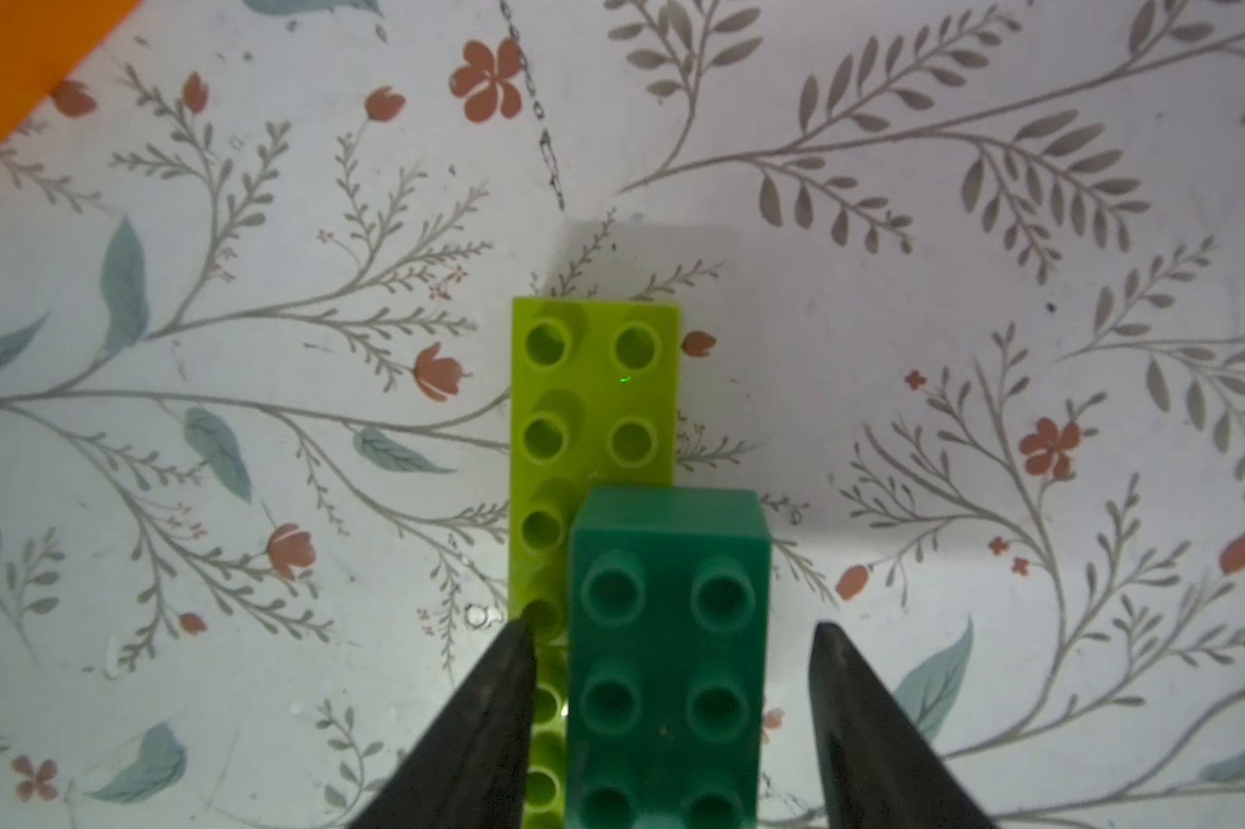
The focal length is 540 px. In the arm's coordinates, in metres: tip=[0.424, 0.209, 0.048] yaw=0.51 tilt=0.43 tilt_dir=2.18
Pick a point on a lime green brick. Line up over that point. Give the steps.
Lime green brick: pixel (593, 388)
Spot straight below the gripper: (676, 656)
Offset right in the image ≈ -0.016 m
Offset up in the image ≈ 0.043 m
Image right, in the arm's axes = (cos(yaw), sin(yaw)) = (cos(0.51), sin(0.51)) = (0.873, 0.488)
Image up, in the arm's axes = (-sin(yaw), cos(yaw)) = (-0.488, 0.873)
Move = offset right × image right + offset up × image up = -0.016 × (0.873, 0.488) + 0.043 × (-0.488, 0.873) = (-0.035, 0.030) m
Target = tip + move = (0.424, 0.209) + (-0.035, 0.030) = (0.389, 0.239) m
Length of the move = √((-0.035)² + 0.030²) = 0.046 m
Lined up already (within 0.02 m)? 0.046 ≥ 0.02, so no
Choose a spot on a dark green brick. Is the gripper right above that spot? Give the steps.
Dark green brick: pixel (669, 570)
Spot straight below the gripper: (676, 656)
Offset right in the image ≈ 0.000 m
Offset up in the image ≈ 0.020 m
Image right, in the arm's axes = (cos(yaw), sin(yaw)) = (cos(0.51), sin(0.51)) = (0.873, 0.488)
Image up, in the arm's axes = (-sin(yaw), cos(yaw)) = (-0.488, 0.873)
Move = offset right × image right + offset up × image up = 0.000 × (0.873, 0.488) + 0.020 × (-0.488, 0.873) = (-0.010, 0.017) m
Target = tip + move = (0.424, 0.209) + (-0.010, 0.017) = (0.414, 0.226) m
Length of the move = √((-0.010)² + 0.017²) = 0.01972 m
Lined up (within 0.02 m)? 0.01972 < 0.02, so yes
